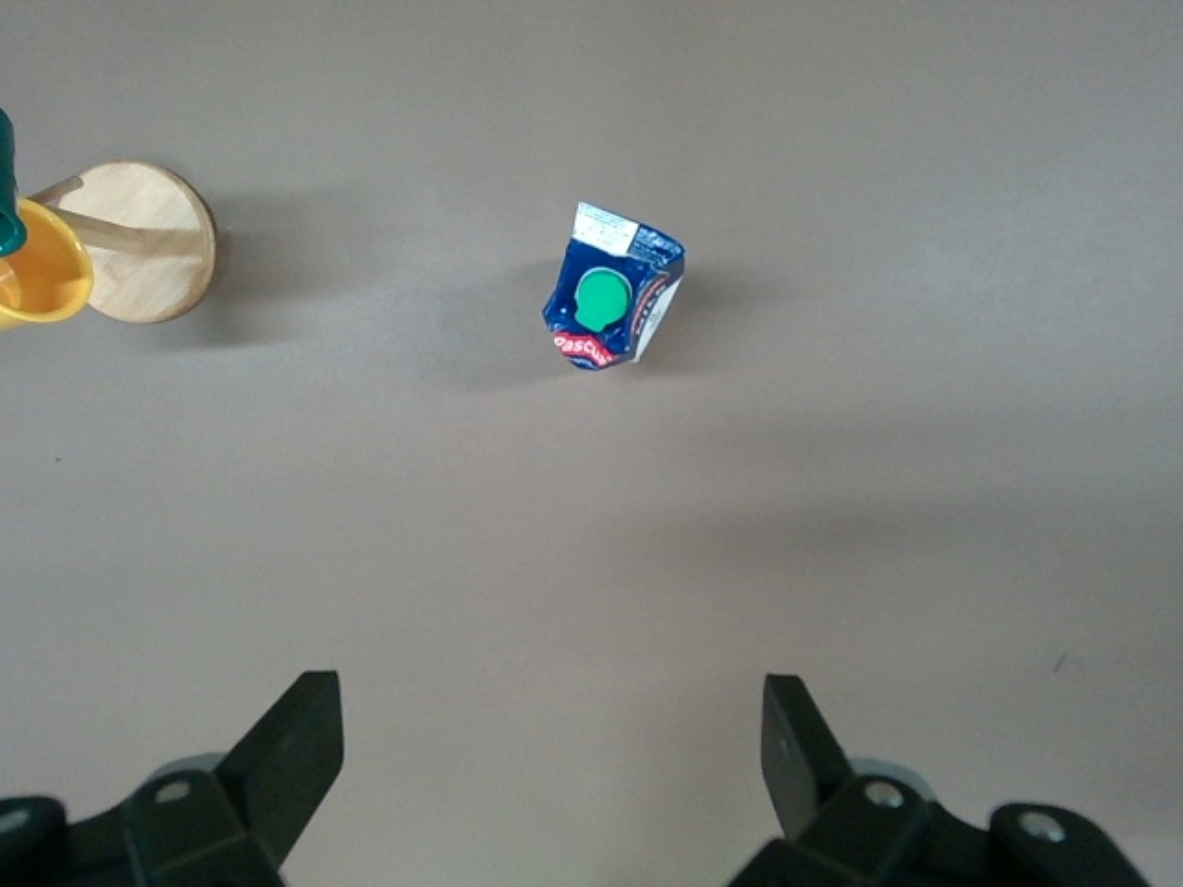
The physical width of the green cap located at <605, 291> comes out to 3.3cm.
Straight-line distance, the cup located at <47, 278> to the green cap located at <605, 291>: 36.3cm.
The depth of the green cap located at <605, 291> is 43.0cm.
